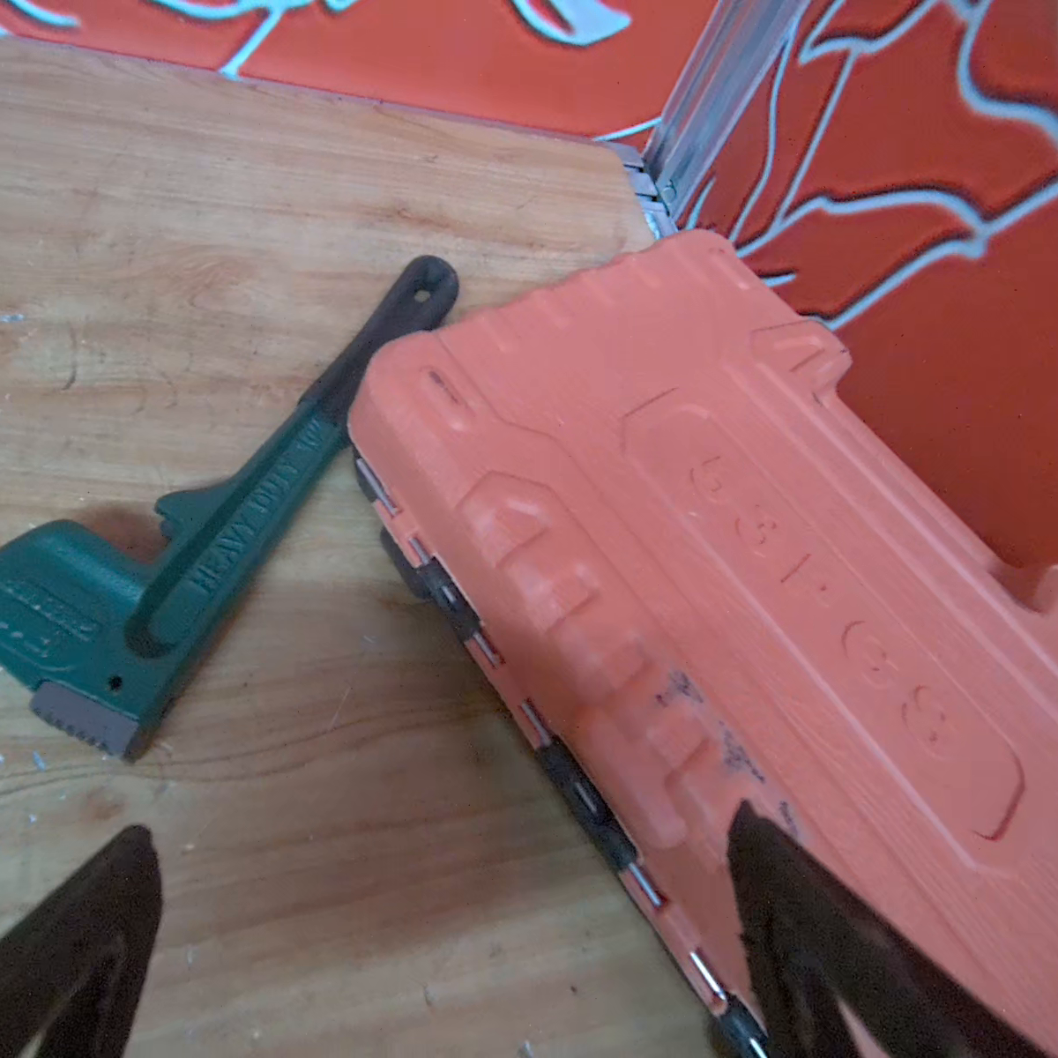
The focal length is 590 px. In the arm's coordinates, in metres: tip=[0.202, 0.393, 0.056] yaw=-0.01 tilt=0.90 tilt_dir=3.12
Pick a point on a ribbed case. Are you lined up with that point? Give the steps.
Ribbed case: pixel (809, 596)
Spot straight below the gripper: (925, 487)
Error right in the image ≈ -0.001 m
Error up in the image ≈ -0.012 m
Image right, in the arm's axes = (cos(yaw), sin(yaw)) = (cos(-0.01), sin(-0.01)) = (1.000, -0.010)
Image up, in the arm's axes = (-sin(yaw), cos(yaw)) = (0.010, 1.000)
Move = error right · image right + error up · image up = -0.001 · (1.000, -0.010) + (-0.012) · (0.010, 1.000) = (-0.001, -0.012) m
Target = tip + move = (0.202, 0.393) + (-0.001, -0.012) = (0.201, 0.381) m
Distance to move = √((-0.001)² + (-0.012)²) = 0.012 m
Lined up (within 0.02 m)? 0.012 < 0.02, so yes
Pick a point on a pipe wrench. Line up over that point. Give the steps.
Pipe wrench: pixel (130, 585)
Spot straight below the gripper: (925, 487)
Error right in the image ≈ -0.114 m
Error up in the image ≈ -0.002 m
Image right, in the arm's axes = (cos(yaw), sin(yaw)) = (cos(-0.01), sin(-0.01)) = (1.000, -0.010)
Image up, in the arm's axes = (-sin(yaw), cos(yaw)) = (0.010, 1.000)
Move = error right · image right + error up · image up = -0.114 · (1.000, -0.010) + (-0.002) · (0.010, 1.000) = (-0.114, -0.001) m
Target = tip + move = (0.202, 0.393) + (-0.114, -0.001) = (0.088, 0.392) m
Distance to move = √((-0.114)² + (-0.001)²) = 0.114 m
Already lined up (within 0.02 m)? 0.114 ≥ 0.02, so no
